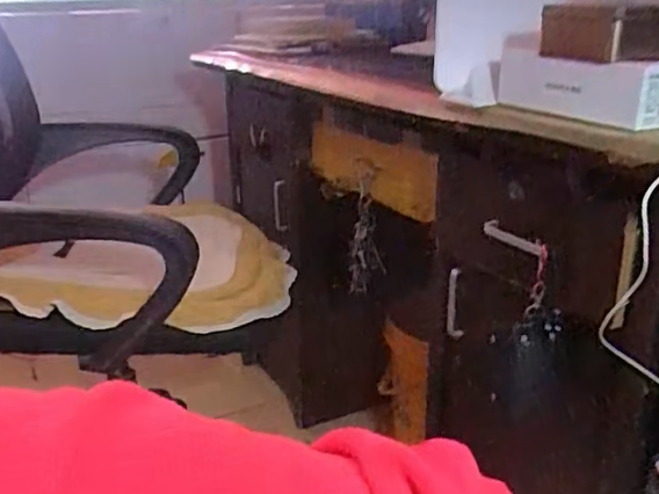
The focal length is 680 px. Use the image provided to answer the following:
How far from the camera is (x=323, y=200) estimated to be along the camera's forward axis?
4.197ft

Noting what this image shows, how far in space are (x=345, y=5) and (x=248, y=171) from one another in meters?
0.450

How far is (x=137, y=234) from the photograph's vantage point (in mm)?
812

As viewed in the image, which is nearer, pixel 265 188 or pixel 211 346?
pixel 211 346

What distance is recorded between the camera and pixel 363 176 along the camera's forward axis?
115.1 cm

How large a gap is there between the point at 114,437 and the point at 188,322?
0.634 m

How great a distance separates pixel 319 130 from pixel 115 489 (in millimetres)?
1077

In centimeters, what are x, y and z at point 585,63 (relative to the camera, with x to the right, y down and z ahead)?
(23.0, -16.6, 62.4)

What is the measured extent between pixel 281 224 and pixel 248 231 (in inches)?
6.93

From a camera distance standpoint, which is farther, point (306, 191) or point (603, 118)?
point (306, 191)

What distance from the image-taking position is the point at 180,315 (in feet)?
2.904

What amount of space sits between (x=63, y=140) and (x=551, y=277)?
3.329 ft

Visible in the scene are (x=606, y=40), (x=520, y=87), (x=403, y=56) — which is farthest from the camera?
(x=403, y=56)

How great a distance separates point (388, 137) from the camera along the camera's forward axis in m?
1.046

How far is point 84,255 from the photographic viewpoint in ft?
3.485

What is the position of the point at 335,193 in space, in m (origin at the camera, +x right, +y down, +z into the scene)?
(0.011, -0.098, 1.244)

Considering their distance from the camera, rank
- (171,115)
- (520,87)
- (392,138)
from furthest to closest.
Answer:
(171,115) → (392,138) → (520,87)

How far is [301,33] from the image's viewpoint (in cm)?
140.1

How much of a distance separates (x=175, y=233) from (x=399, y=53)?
23.57 inches

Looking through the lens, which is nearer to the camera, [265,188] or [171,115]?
[265,188]

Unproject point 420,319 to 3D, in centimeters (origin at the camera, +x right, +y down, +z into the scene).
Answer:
(16.3, 13.0, 123.2)

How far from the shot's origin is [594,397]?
0.727 meters

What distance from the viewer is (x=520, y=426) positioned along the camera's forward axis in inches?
30.27
